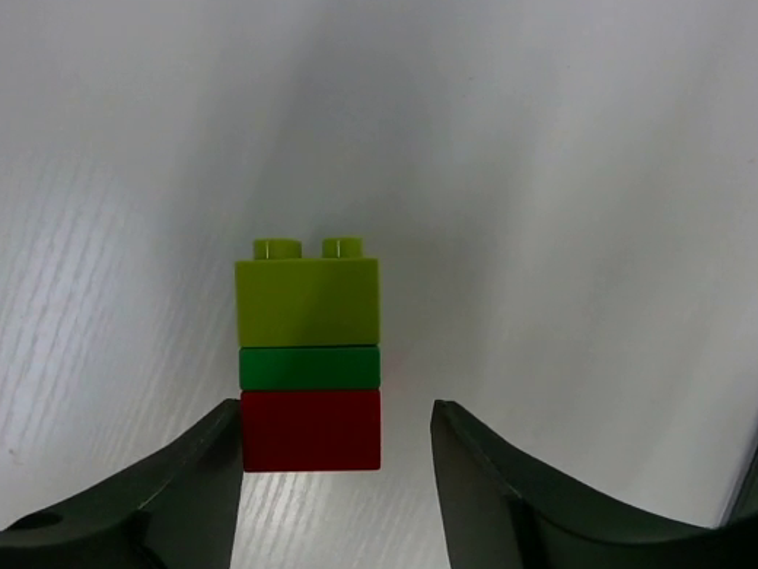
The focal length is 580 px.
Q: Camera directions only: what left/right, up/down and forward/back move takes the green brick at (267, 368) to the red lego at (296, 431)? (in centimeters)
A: 0.6 cm to the right; 1.4 cm down; 0.2 cm forward
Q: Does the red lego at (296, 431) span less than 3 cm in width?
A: yes
